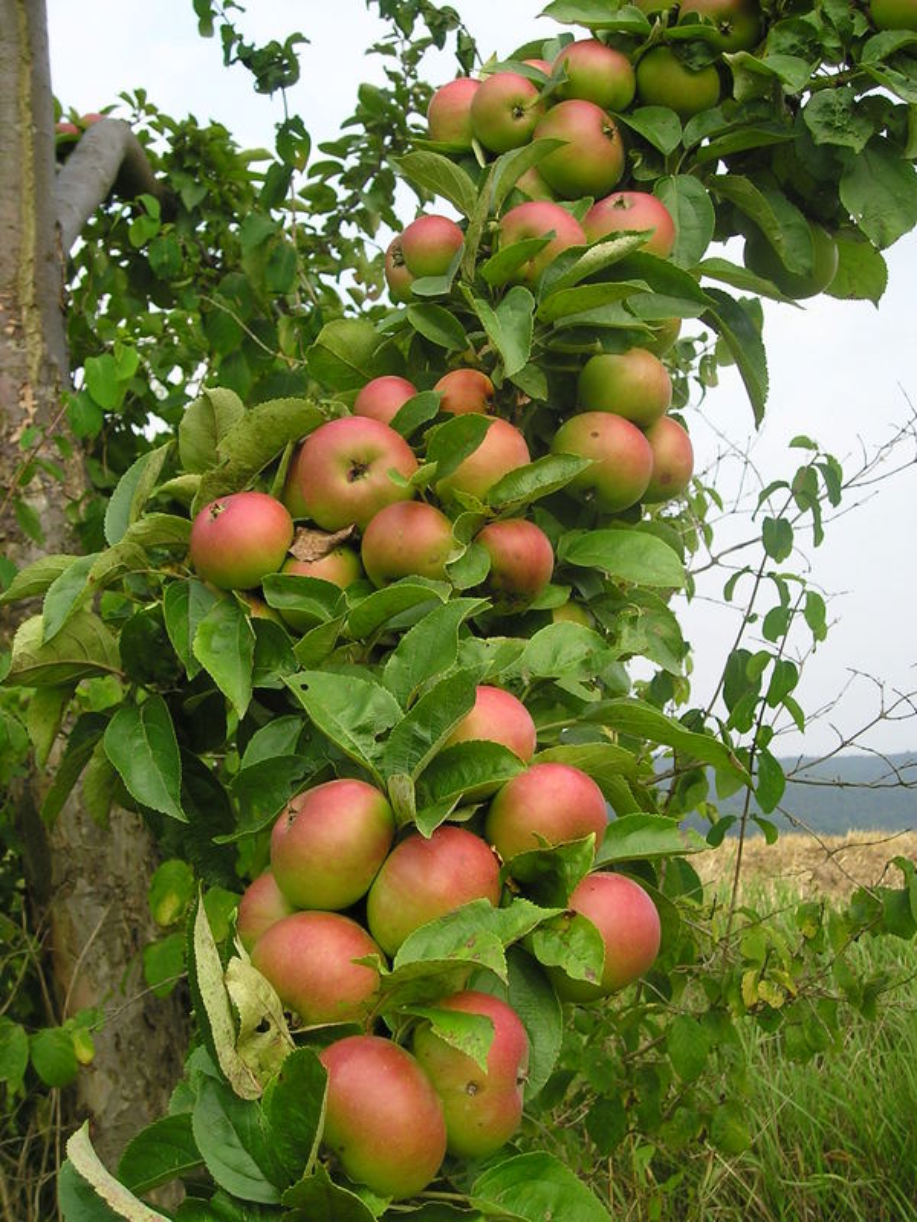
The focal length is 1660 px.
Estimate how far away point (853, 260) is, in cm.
108.3
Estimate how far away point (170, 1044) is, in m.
1.21
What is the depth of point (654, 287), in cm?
93.2
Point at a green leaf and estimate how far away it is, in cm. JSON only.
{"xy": [624, 556], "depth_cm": 90.4}
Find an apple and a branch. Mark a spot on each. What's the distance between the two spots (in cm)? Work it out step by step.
Apple: at (473, 1085), depth ≈ 69.4 cm
Branch: at (101, 176), depth ≈ 166.2 cm
Gap in the image plane ≈ 73.0 cm
Depth gap = 166.2 − 69.4 = 96.8 cm
Distance = √(gap in the image plane² + depth gap²) = √(73.0² + 96.8²) = 121.2 cm
